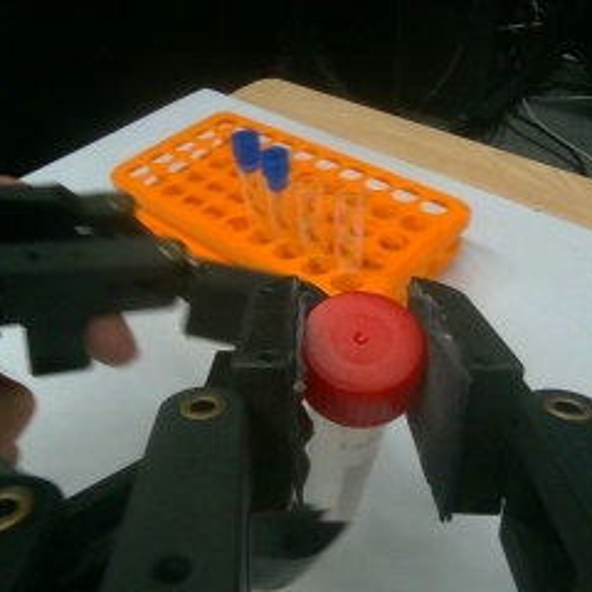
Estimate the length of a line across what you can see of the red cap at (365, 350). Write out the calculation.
Actual size ≈ 2.4 cm
Endpoints: (365, 292), (365, 425)
Apparent size = 425 - 292 = 133 px
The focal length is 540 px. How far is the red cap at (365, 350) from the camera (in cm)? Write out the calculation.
Distance from the camera = focal length * actual size / apparent size = 540 * 2.4 / 133 = 9.7 cm
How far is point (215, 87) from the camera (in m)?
1.43
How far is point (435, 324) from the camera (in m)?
0.09
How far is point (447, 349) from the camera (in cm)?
8.0
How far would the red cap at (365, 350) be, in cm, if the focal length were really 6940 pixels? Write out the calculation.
Distance from the camera = focal length * actual size / apparent size = 6940 * 2.4 / 133 = 125.2 cm
